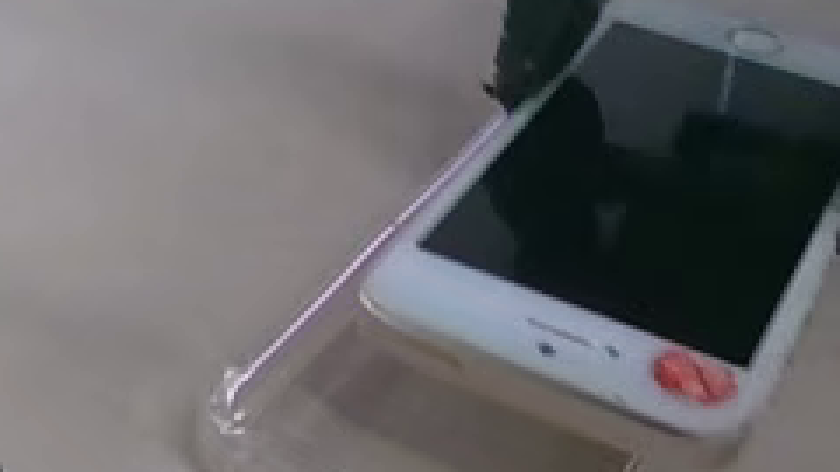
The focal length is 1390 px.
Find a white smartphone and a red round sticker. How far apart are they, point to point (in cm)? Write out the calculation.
White smartphone: at (631, 253), depth ≈ 20.4 cm
Red round sticker: at (684, 375), depth ≈ 18.4 cm
Offset across the image ≈ 1.9 cm
Depth offset = 20.4 − 18.4 = 2.0 cm
Straight-line distance = √(offset across the image² + depth offset²) = √(1.9² + 2.0²) = 2.8 cm
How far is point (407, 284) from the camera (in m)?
0.194
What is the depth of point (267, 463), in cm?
17.9
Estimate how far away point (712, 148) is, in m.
0.227
